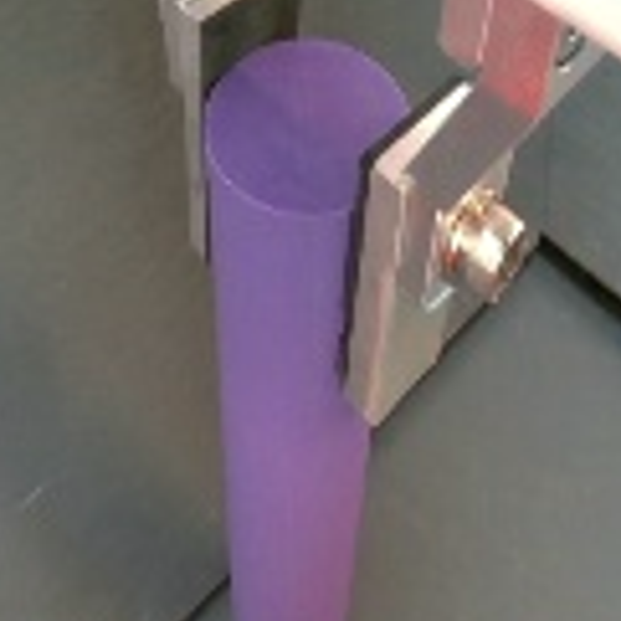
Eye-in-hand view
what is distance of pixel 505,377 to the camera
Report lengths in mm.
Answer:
303 mm
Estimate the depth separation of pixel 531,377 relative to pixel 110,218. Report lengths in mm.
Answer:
76 mm
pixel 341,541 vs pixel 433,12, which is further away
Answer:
pixel 433,12
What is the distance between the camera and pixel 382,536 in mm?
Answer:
265 mm
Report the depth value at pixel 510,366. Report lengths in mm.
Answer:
306 mm
